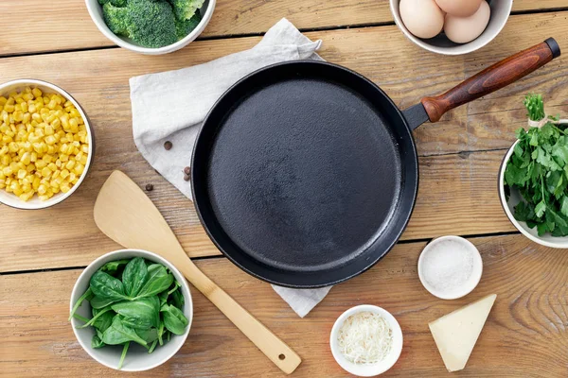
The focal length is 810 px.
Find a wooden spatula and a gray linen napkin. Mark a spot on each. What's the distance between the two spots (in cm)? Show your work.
Wooden spatula: at (161, 241), depth ≈ 94.9 cm
Gray linen napkin: at (192, 104), depth ≈ 94.3 cm
Offset in the image plane ≈ 16.4 cm
Depth offset = 94.9 − 94.3 = 0.6 cm
Straight-line distance = √(offset in the image plane² + depth offset²) = √(16.4² + 0.6²) = 16.4 cm
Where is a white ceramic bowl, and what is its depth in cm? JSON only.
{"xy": [134, 350], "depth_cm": 93.1}
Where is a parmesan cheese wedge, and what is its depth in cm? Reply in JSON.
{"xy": [460, 332], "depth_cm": 94.9}
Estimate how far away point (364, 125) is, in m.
0.950
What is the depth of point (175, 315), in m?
0.896
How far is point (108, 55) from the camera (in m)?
0.954
